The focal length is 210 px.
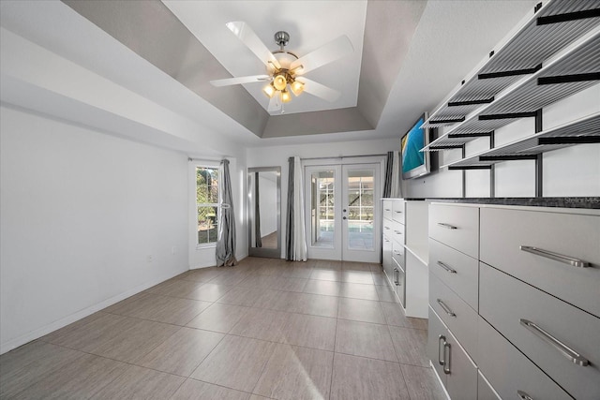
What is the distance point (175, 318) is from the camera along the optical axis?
7.70 feet

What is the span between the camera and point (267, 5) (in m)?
1.61

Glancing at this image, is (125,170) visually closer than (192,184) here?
Yes

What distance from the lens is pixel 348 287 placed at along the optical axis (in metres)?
3.12

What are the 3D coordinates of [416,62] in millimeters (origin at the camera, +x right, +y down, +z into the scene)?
(964, -1138, 1728)

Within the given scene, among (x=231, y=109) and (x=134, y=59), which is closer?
(x=134, y=59)

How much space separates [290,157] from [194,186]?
1.98 metres

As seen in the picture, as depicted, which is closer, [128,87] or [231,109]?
[128,87]

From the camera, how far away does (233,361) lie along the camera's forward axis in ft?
5.70

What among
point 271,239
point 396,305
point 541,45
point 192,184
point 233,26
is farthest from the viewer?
point 271,239

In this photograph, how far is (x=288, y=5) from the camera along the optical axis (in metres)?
1.61

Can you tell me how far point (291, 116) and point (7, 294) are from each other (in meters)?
3.85

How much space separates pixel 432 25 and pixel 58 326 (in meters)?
4.25

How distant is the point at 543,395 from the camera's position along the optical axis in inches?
26.4

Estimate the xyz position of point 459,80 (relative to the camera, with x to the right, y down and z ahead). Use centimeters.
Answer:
(150, -112, 196)

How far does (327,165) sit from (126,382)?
13.2 feet

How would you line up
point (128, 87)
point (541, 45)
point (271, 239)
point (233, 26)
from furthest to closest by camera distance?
point (271, 239)
point (128, 87)
point (233, 26)
point (541, 45)

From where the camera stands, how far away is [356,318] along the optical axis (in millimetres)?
2336

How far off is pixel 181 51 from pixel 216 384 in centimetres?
275

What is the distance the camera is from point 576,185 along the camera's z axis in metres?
1.03

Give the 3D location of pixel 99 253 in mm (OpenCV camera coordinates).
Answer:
(-2491, 665, 2604)

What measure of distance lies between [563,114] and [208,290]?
3.78 metres

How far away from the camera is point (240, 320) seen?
7.55ft
